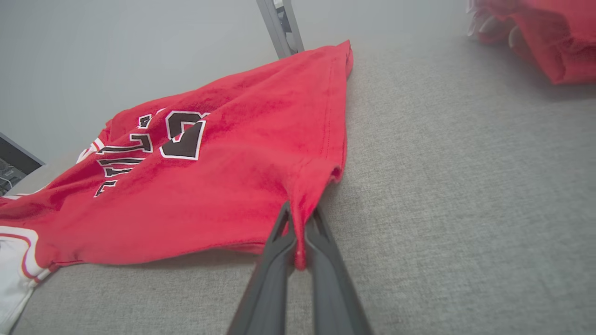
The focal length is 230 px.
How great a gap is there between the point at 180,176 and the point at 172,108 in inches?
3.93

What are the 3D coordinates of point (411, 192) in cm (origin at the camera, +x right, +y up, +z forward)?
(6.3, -1.4, 12.8)

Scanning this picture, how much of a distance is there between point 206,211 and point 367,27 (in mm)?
598

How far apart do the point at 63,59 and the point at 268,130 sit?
75.9cm

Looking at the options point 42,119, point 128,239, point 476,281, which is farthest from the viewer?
point 42,119

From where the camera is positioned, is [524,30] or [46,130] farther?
[46,130]

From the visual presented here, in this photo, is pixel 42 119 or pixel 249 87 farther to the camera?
pixel 42 119

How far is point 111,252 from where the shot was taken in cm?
16.5

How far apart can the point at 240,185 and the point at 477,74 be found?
0.203 m

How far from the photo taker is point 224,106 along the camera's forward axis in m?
0.226

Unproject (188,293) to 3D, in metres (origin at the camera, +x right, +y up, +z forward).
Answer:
(-0.064, -0.075, 0.135)

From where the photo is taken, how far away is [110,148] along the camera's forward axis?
0.247m

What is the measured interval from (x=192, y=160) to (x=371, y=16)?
561 millimetres

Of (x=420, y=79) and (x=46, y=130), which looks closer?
(x=420, y=79)

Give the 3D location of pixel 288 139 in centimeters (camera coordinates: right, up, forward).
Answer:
(-0.6, 2.2, 18.1)

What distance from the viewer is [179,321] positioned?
0.127 metres

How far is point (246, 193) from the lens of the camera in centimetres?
15.3

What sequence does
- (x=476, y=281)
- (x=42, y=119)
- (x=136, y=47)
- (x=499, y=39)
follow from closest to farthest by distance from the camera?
(x=476, y=281) → (x=499, y=39) → (x=136, y=47) → (x=42, y=119)

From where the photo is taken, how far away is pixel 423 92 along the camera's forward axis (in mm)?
184

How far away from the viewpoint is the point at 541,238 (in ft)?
0.310

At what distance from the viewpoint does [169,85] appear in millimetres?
646

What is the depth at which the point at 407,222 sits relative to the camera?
0.118 metres

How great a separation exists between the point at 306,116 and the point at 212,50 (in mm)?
523
